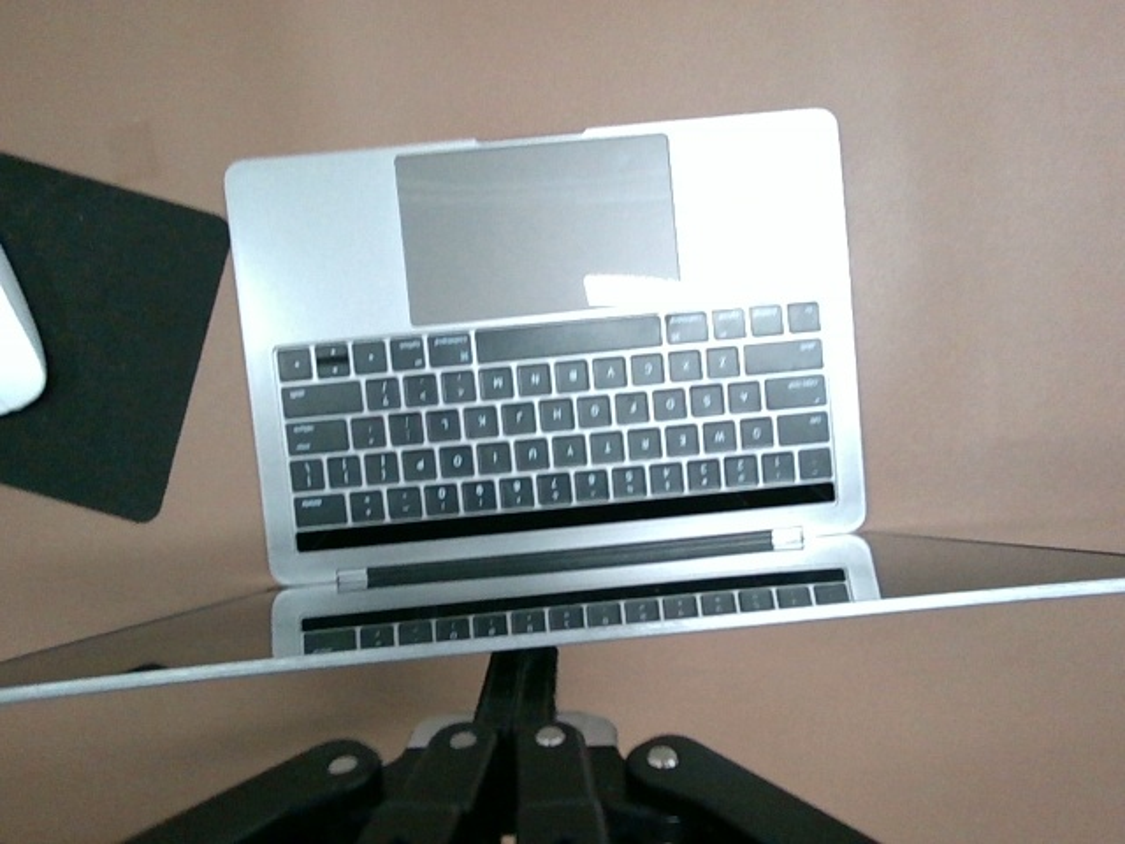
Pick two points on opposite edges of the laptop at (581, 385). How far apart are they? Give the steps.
True span ≈ 30.2 cm
Endpoints: (253, 415), (855, 361)
Span in the image = √((855 − 253)² + (415 − 361)²) = 604 px
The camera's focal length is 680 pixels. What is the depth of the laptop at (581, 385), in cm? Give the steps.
Distance = focal length × true span ÷ span in the image = 680 × 30.2 ÷ 604 = 34.0 cm
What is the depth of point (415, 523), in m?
0.340
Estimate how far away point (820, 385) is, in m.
0.341
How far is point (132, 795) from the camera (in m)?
0.352
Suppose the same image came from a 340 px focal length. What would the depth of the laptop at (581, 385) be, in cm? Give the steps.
Distance = focal length × true span ÷ span in the image = 340 × 30.2 ÷ 604 = 17.0 cm
